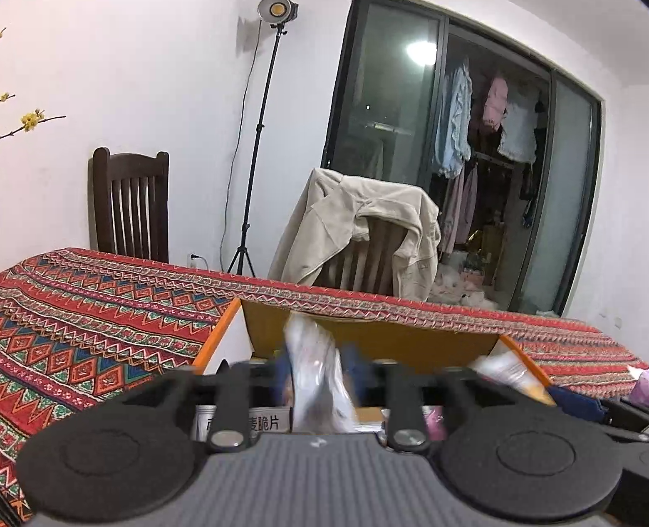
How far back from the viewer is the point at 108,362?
0.261 metres

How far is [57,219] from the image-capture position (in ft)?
1.635

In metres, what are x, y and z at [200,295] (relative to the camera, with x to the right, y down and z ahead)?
(-0.197, 0.051, 0.467)

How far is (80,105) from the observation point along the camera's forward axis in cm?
47.7

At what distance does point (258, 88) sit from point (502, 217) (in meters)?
3.399

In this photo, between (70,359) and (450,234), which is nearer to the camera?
(70,359)

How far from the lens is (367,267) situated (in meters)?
1.171

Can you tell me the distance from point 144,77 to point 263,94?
0.928 metres

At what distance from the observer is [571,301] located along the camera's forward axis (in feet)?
6.922

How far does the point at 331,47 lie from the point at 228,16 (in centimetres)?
68.6

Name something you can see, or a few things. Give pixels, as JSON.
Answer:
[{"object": "silver packet", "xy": [318, 369]}]

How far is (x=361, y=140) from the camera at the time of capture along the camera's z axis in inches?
73.99

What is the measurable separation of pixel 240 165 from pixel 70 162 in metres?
1.152

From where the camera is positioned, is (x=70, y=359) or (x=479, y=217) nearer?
(x=70, y=359)

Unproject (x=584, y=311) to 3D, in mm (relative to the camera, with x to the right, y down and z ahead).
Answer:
(2292, 399, 1996)

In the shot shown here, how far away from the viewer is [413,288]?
116.0cm

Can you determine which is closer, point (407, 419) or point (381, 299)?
point (407, 419)

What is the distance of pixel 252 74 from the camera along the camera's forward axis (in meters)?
1.468
